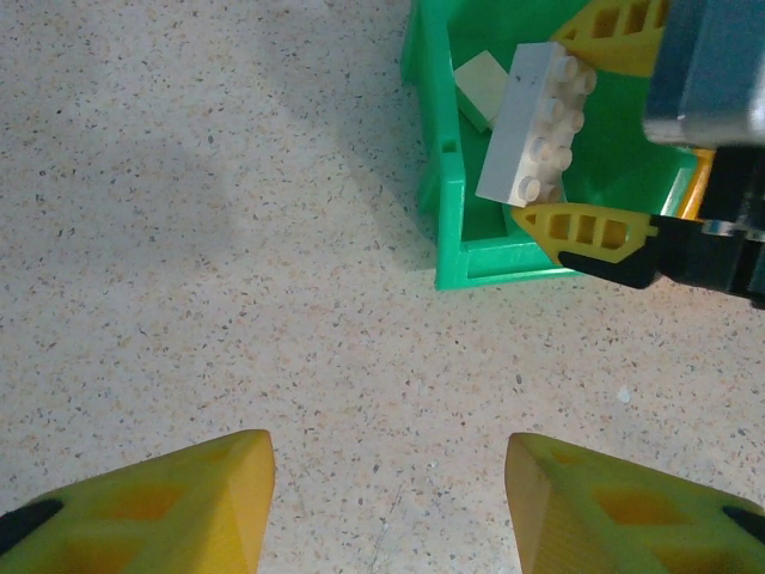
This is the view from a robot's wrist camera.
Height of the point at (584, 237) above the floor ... 99 mm
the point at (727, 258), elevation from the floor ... 139 mm
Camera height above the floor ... 268 mm
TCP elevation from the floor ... 170 mm
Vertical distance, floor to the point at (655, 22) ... 140 mm
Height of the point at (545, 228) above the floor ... 90 mm
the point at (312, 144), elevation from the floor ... 0 mm
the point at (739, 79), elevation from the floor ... 195 mm
